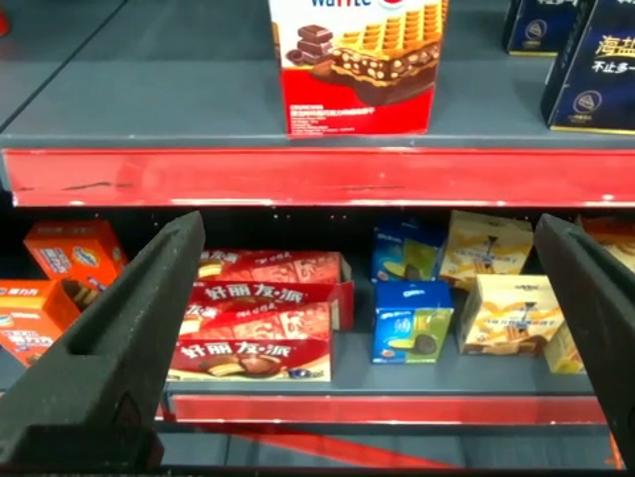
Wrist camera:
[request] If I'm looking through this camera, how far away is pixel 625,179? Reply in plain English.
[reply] Seen from the camera, pixel 625,179 lies at a depth of 25.8 cm.
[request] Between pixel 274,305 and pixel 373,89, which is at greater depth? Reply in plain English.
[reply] Of pixel 274,305 and pixel 373,89, the one with the larger depth is pixel 274,305.
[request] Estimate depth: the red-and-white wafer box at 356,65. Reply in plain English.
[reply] The red-and-white wafer box at 356,65 has a depth from the camera of 22.8 cm.
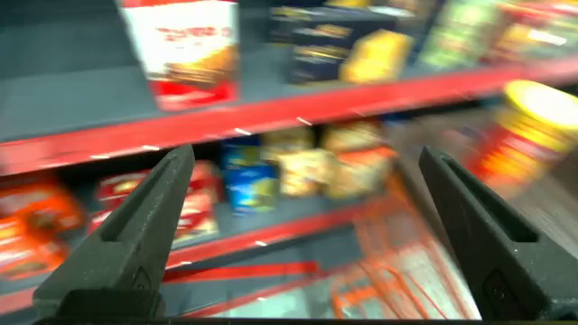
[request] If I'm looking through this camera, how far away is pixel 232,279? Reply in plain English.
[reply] Seen from the camera, pixel 232,279 lies at a depth of 103.6 cm.
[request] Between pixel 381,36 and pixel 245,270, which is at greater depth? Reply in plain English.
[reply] Of pixel 381,36 and pixel 245,270, the one with the larger depth is pixel 245,270.
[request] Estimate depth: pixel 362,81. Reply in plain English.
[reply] Pixel 362,81 has a depth from the camera of 42.2 cm.
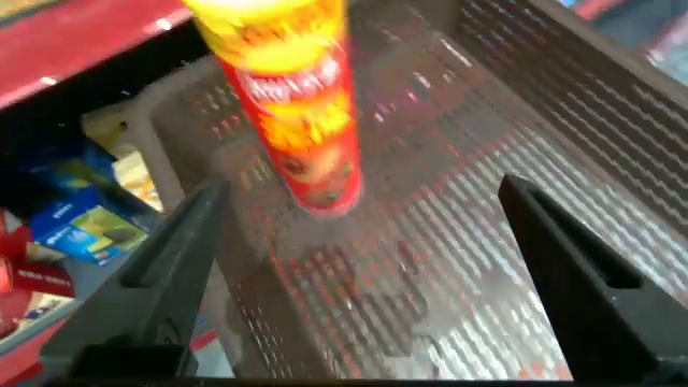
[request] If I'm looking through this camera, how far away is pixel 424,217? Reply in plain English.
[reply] Seen from the camera, pixel 424,217 lies at a depth of 30.9 cm.
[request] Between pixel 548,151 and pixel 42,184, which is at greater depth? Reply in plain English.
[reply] Of pixel 548,151 and pixel 42,184, the one with the larger depth is pixel 42,184.
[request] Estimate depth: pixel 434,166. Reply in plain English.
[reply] Pixel 434,166 has a depth from the camera of 32.7 cm.
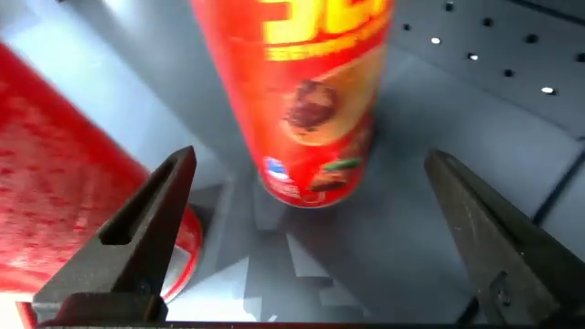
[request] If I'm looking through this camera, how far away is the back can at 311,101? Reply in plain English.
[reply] Seen from the camera, the back can at 311,101 lies at a depth of 11.5 cm.
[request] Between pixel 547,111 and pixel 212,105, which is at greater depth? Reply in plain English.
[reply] Of pixel 547,111 and pixel 212,105, the one with the larger depth is pixel 212,105.
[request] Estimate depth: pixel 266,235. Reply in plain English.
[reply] Pixel 266,235 has a depth from the camera of 18.2 cm.
